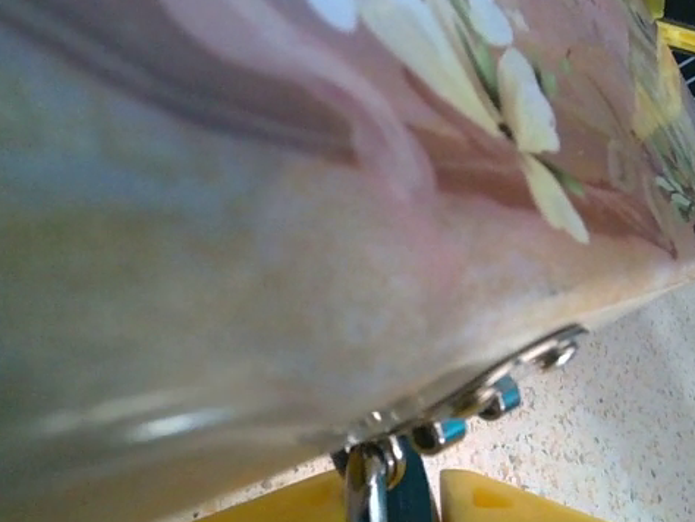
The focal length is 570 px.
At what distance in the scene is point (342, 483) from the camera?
0.257ft

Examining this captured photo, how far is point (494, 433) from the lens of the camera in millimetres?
170

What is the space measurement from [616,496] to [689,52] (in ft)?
0.518

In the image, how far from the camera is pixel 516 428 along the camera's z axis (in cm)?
17.9

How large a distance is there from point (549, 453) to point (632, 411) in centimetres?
8.4

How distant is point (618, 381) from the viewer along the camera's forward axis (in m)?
0.246

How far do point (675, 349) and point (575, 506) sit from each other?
0.179m

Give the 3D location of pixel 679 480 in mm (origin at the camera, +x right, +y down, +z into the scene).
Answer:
(155, 102, 249)

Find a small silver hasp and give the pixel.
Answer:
(502, 374)

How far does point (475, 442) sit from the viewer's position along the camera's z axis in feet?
0.533

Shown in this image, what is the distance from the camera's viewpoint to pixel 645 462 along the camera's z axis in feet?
0.764

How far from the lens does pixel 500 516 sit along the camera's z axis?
70mm

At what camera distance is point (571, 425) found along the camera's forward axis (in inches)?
7.97

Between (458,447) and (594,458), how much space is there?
0.270ft

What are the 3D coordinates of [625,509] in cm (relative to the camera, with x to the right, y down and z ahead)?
(10.6, 9.5, 20.5)
